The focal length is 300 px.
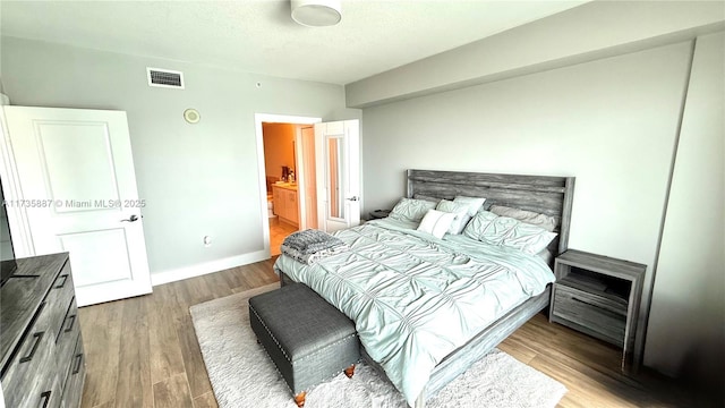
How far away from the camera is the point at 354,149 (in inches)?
164

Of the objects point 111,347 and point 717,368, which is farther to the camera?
point 111,347

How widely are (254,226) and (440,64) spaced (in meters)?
3.16

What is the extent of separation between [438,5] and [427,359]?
2401 millimetres

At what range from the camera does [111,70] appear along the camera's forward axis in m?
3.11

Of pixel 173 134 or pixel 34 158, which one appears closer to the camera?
pixel 34 158

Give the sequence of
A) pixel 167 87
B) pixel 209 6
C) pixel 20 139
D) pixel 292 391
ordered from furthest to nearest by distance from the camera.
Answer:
pixel 167 87
pixel 20 139
pixel 209 6
pixel 292 391

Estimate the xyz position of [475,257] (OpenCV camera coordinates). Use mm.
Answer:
(959, 458, 2564)

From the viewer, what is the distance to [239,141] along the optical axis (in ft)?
13.0

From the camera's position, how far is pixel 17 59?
2.72m

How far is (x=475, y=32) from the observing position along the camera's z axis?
272 cm

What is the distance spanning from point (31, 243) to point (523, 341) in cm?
451

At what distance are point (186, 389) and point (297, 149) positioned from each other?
3.93m

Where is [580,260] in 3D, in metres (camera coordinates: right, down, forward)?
(1.85, 0.48, 2.55)

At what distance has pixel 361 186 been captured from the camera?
203 inches

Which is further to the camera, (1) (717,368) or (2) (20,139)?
(2) (20,139)

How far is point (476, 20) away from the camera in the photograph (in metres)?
2.49

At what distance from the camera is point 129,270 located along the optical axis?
128 inches

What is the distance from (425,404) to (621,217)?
2.17 metres

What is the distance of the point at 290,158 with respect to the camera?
6.90 meters

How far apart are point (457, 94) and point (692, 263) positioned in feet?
8.32

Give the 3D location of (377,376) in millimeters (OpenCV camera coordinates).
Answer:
(106, 1202, 2096)

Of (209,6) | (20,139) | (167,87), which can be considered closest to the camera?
(209,6)
